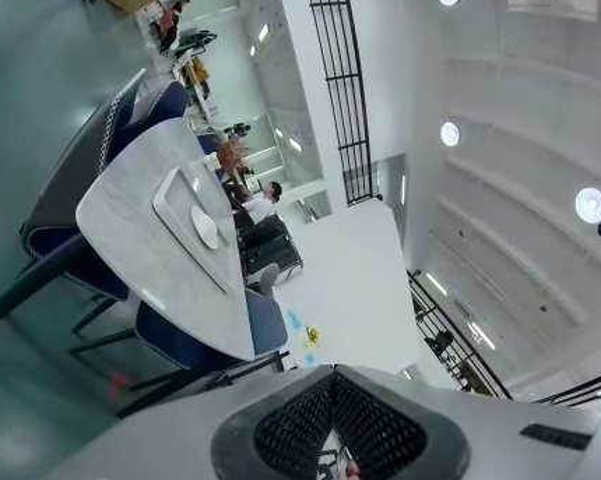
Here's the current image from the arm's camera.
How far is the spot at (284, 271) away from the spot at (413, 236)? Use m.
~4.59 m
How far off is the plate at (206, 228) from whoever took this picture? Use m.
Around 0.71 m.
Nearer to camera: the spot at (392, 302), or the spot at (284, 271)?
The spot at (392, 302).
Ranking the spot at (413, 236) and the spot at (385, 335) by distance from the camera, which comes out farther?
That would be the spot at (413, 236).
